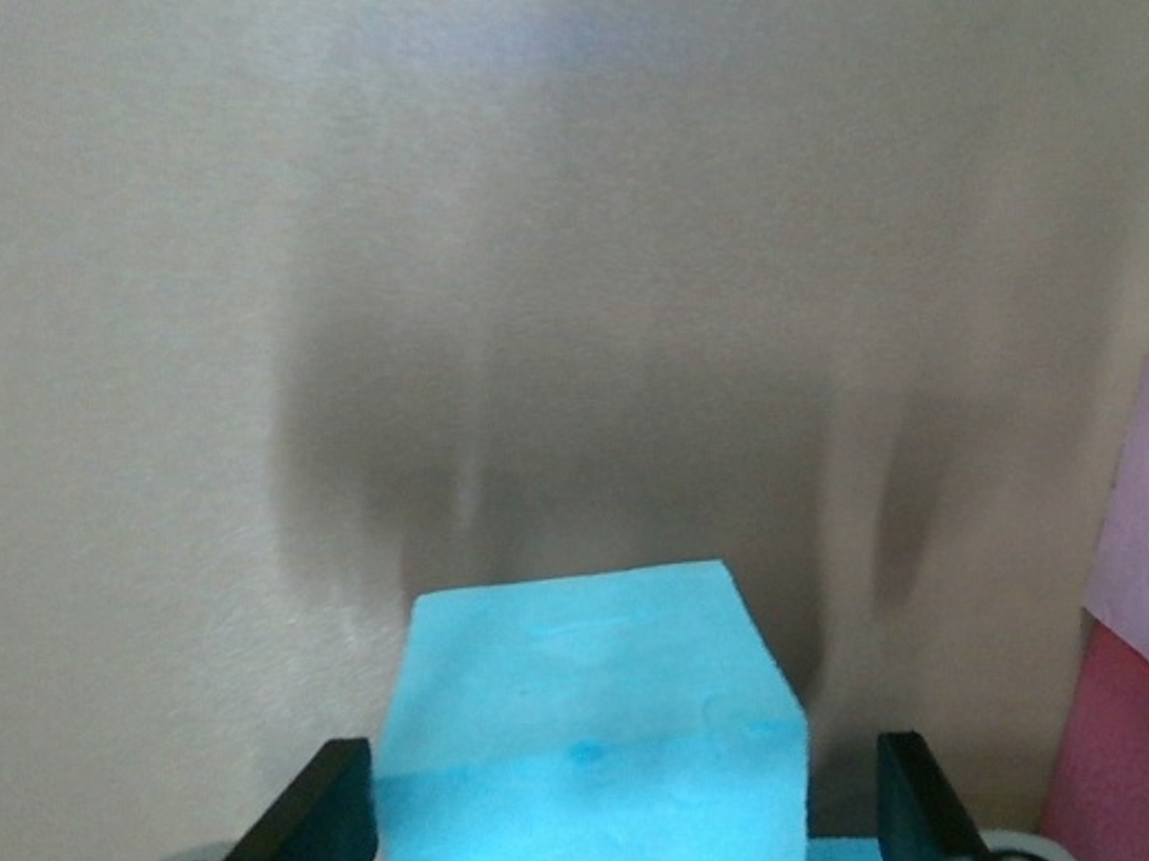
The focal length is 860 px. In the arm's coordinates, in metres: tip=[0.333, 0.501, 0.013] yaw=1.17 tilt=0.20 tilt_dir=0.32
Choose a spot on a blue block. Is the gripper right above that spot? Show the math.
Blue block: at (602, 786)
Spot straight below the gripper: (627, 744)
Error right in the picture ≈ -0.006 m
Error up in the picture ≈ 0.024 m, after correcting for the viewing angle (in raw pixels, the point is below the landing spot)
Picture right, in the arm's axes = (cos(yaw), sin(yaw)) = (cos(1.17), sin(1.17)) = (0.390, 0.921)
Picture up, in the arm's axes = (-sin(yaw), cos(yaw)) = (-0.921, 0.390)
Move = error right × picture right + error up × picture up = -0.006 × (0.390, 0.921) + 0.024 × (-0.921, 0.390) = (-0.024, 0.004) m
Goal = tip + move = (0.333, 0.501) + (-0.024, 0.004) = (0.309, 0.505) m
Distance to move = √((-0.024)² + 0.004²) = 0.024 m
Lined up (within 0.02 m)? 0.024 ≥ 0.02, so no
